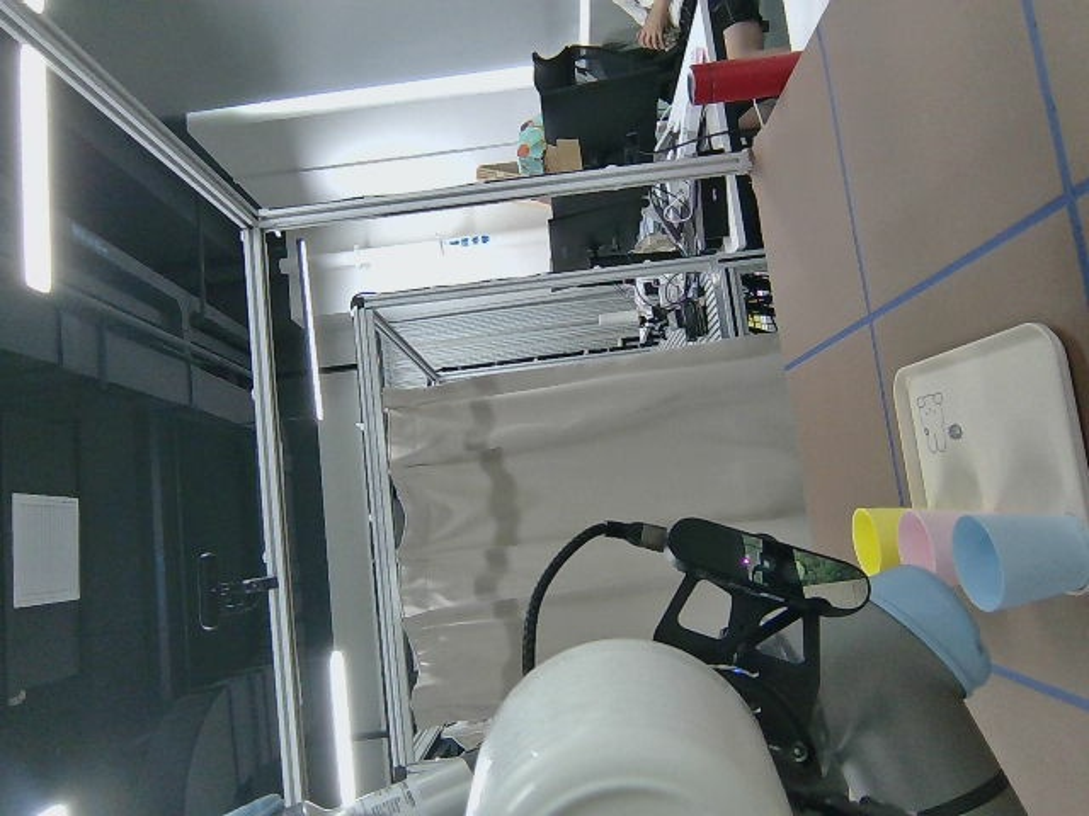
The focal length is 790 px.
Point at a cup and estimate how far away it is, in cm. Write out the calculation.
Pixel: (1014, 560)
Edge pixels: (1020, 515), (1020, 604)
Size in the image = 604 - 515 = 89 px
Real size ≈ 6.9 cm
Depth = focal length · real size / size in the image = 790 · 6.9 / 89 = 61.2 cm
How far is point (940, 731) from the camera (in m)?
0.396
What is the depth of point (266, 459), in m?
1.381
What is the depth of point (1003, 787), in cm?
38.7
